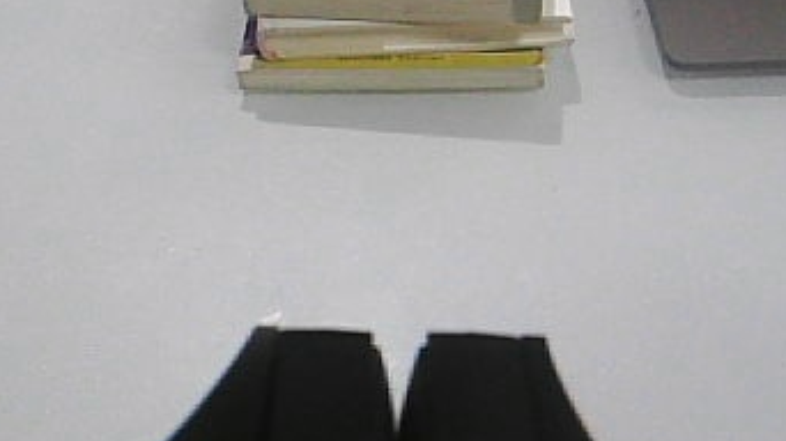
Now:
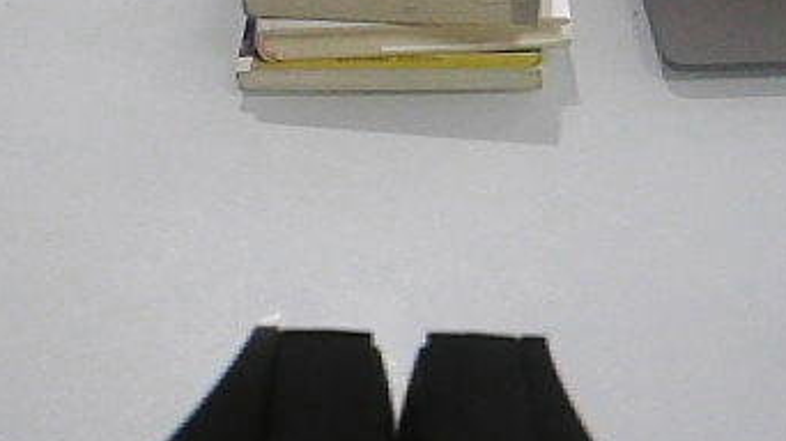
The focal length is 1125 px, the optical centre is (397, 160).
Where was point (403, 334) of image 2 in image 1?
[403, 333]
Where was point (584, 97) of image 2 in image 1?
[586, 96]
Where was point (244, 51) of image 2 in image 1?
[245, 50]
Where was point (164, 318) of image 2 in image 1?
[165, 317]
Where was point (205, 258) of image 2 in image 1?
[206, 257]
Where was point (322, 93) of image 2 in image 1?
[324, 91]
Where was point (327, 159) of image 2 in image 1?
[328, 158]
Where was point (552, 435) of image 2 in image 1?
on the gripper
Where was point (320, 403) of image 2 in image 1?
on the gripper
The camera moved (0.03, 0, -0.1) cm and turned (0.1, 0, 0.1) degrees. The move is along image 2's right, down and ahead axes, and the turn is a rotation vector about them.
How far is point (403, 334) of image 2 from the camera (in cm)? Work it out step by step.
Match in image 1: (403, 333)
Lens distortion: small
Corrected for the turn = (403, 333) rotated by (-0.1, 0, -0.1) degrees = (403, 335)
Disparity in y = 335 - 334 = 1 px, too small to triangulate
Depth ≈ 46.0 cm
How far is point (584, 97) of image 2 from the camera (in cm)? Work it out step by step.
Match in image 1: (586, 96)
Lens distortion: small
Corrected for the turn = (586, 96) rotated by (-0.1, 0, -0.1) degrees = (586, 98)
Disparity in x = 586 - 584 = 2 px, too small to triangulate
Depth ≈ 56.2 cm
